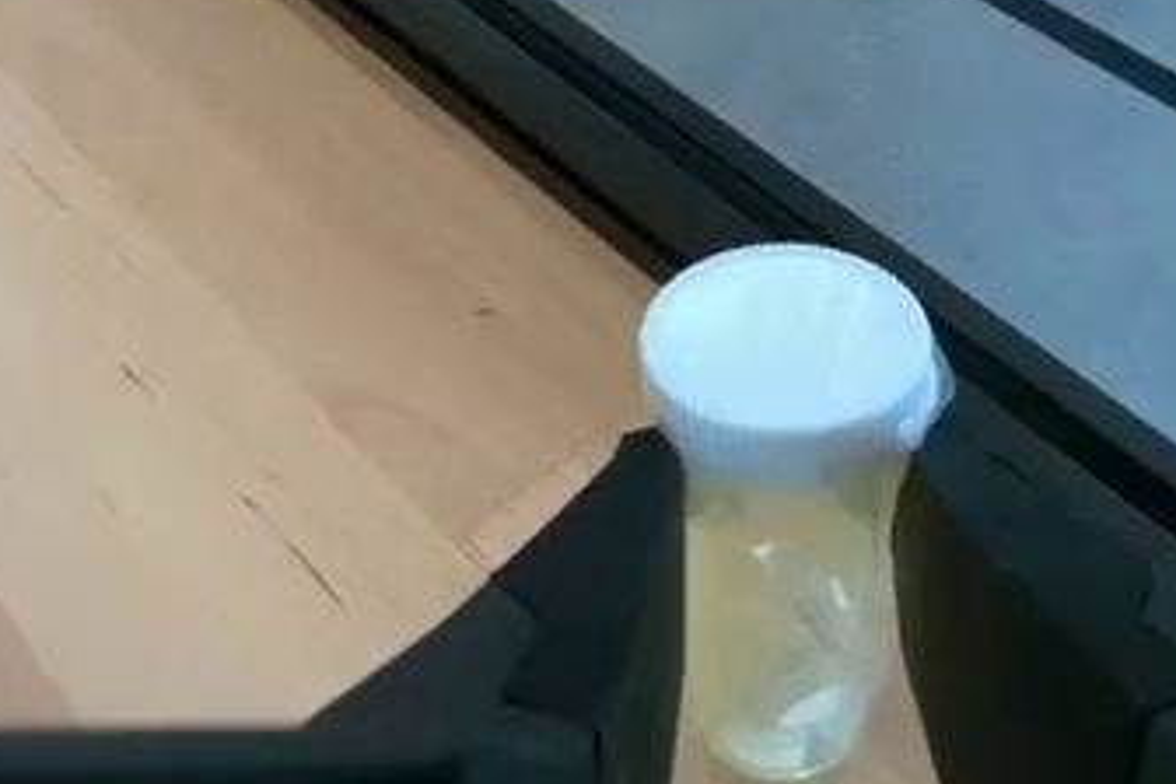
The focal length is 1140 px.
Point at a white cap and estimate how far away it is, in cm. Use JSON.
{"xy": [785, 348], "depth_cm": 10.4}
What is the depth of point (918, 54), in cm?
151.3
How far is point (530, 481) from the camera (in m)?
0.162
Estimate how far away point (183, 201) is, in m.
0.191
